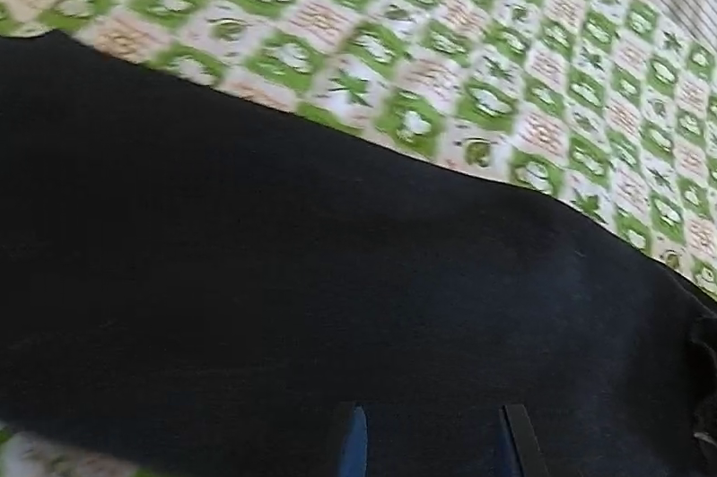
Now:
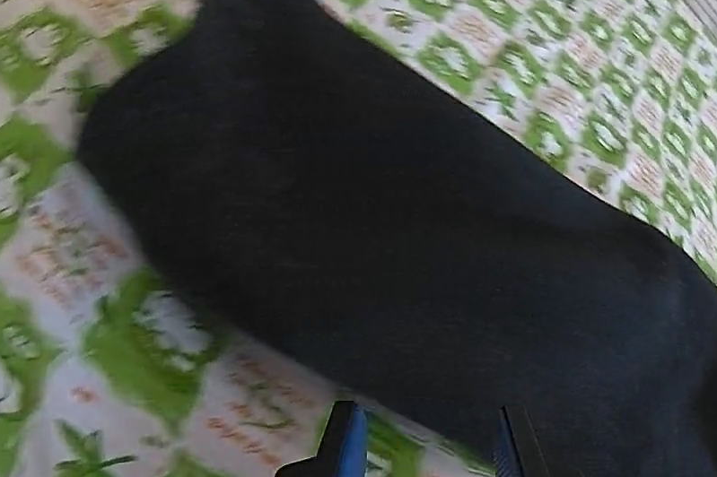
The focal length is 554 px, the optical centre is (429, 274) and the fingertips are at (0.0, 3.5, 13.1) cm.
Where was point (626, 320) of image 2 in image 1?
[503, 311]
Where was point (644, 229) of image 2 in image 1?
[531, 199]
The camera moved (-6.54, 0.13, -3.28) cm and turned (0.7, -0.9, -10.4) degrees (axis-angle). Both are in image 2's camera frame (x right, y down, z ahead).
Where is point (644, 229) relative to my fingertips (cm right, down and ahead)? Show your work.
Match in image 1: (531, 199)
Lens distortion: too large to triangulate
Depth by eye: about 28.9 cm
Right of the camera: about 11.9 cm
Down from the camera: about -2.5 cm
Offset = (right, down, depth) - fingertips = (11.9, -2.5, 28.9) - (0.0, 3.5, 13.1) = (11.9, -6.0, 15.8) cm
Is that point where the fingertips would close? no
